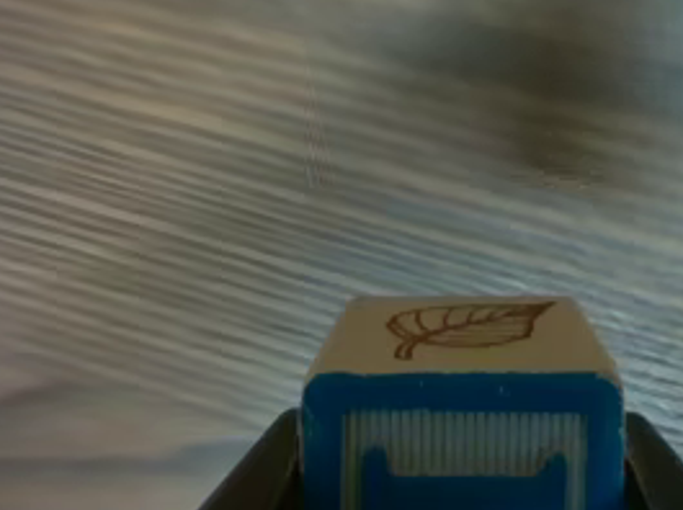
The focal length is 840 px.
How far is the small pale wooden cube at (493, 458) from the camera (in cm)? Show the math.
Real size ≈ 2.9 cm
Opposite edges: (305, 458), (622, 458)
Apparent size = 622 - 305 = 317 px
Depth = focal length · real size / apparent size = 840 · 2.9 / 317 = 7.7 cm
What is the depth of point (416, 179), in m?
0.16
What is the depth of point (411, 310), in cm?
9.9
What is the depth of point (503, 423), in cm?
7.7
